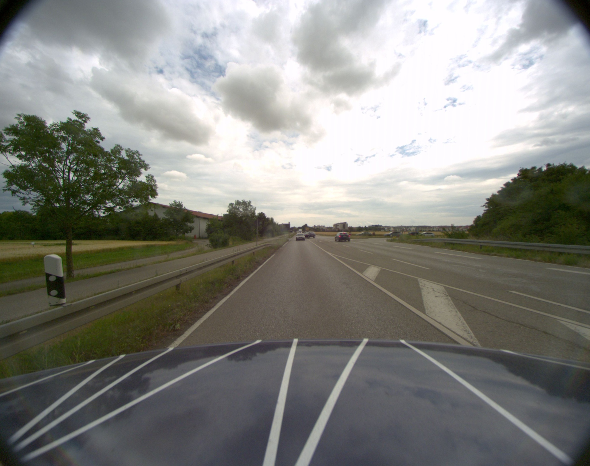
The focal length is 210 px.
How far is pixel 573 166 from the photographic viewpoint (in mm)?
22608

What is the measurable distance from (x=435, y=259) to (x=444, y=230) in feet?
37.6

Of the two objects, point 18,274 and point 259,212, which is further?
point 259,212

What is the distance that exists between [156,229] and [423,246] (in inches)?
1901

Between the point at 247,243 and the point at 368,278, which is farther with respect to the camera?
the point at 247,243

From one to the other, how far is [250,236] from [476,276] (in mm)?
37044

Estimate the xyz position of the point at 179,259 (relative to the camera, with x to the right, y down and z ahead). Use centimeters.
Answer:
(-835, 171, 1485)

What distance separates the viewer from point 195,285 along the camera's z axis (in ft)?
18.3

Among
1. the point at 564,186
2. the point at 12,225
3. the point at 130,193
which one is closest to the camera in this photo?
the point at 130,193

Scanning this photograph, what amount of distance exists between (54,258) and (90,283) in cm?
1512

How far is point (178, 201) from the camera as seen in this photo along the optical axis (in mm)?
46434

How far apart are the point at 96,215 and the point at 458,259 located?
57.9 feet

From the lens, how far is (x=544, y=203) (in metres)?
14.2

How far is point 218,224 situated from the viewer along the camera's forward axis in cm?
5875

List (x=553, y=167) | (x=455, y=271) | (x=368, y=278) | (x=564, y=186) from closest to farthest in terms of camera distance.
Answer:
(x=368, y=278)
(x=455, y=271)
(x=564, y=186)
(x=553, y=167)

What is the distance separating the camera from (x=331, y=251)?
17107 mm

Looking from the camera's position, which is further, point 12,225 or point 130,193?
point 12,225

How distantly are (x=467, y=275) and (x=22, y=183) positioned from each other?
16.9 metres

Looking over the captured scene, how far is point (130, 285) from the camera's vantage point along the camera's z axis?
7.47 m

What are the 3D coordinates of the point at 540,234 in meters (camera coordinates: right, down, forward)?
(17.40, -0.09, 14.73)

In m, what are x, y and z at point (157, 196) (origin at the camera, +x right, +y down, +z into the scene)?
(-7.08, -1.98, 10.56)

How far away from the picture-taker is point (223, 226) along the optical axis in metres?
58.1

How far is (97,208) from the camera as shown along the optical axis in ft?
26.7
